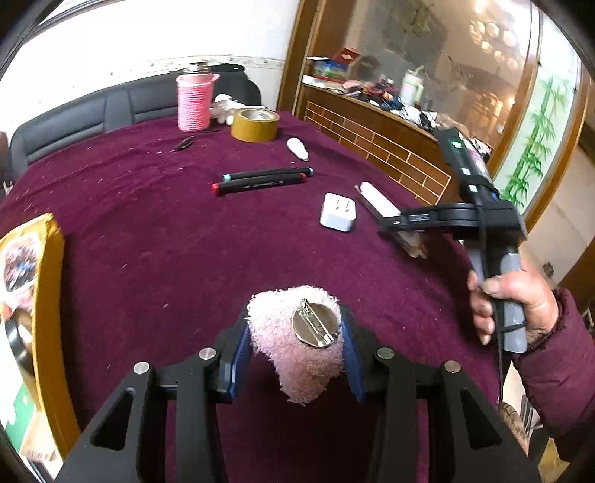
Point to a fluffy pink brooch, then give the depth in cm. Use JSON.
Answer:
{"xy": [282, 356], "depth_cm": 9.1}

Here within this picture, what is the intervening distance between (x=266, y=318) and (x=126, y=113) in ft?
4.921

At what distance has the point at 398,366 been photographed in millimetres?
68

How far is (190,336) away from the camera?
0.525 feet

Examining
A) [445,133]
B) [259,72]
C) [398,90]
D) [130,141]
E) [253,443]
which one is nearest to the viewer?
[253,443]

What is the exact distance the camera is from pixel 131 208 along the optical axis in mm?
242

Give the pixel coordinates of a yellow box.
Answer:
(44, 297)

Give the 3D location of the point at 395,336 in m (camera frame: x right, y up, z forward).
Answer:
(0.095, -0.083, 0.195)

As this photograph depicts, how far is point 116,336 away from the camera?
0.138 meters

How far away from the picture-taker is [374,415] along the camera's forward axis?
0.140 metres

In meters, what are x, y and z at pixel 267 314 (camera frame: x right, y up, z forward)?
(-0.013, -0.029, 0.100)

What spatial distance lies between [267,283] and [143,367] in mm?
155

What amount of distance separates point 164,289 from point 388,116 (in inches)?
41.36

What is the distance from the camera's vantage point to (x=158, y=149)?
1.198ft

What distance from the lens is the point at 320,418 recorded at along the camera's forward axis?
135 millimetres

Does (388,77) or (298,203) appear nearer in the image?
(298,203)

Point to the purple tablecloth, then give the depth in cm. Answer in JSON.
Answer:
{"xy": [148, 230], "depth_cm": 22.5}

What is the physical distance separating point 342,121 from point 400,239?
102.0cm

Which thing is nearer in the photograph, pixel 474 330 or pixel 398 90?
pixel 474 330

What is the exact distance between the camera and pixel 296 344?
0.094m
